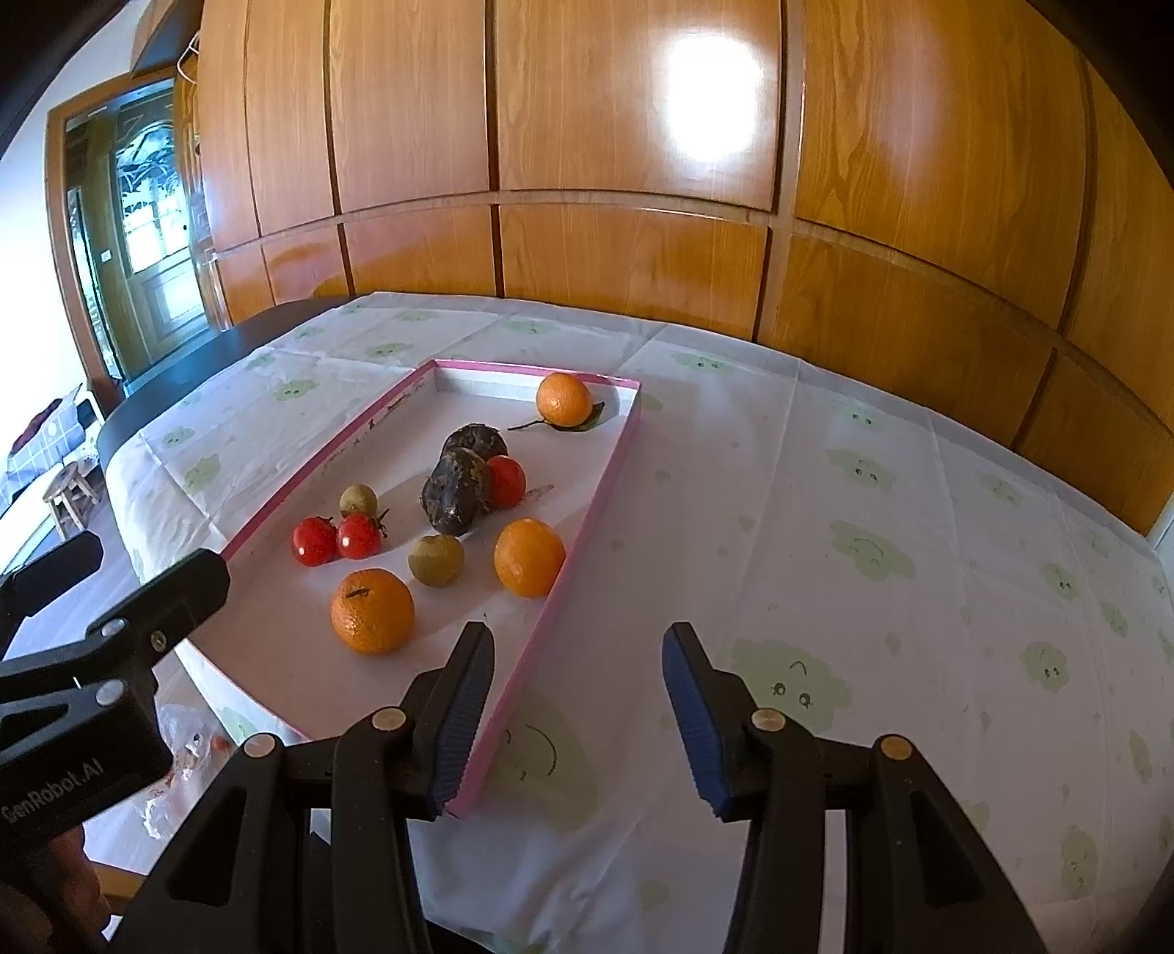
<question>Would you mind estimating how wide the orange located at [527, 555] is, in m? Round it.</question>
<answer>roughly 0.03 m</answer>
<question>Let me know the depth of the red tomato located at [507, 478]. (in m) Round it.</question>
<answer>roughly 0.25 m</answer>
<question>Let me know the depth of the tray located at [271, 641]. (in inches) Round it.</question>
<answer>roughly 8 in</answer>
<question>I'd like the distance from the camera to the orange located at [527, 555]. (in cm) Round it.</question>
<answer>roughly 20 cm</answer>
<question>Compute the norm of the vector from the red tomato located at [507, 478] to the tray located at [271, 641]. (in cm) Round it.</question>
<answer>roughly 16 cm</answer>
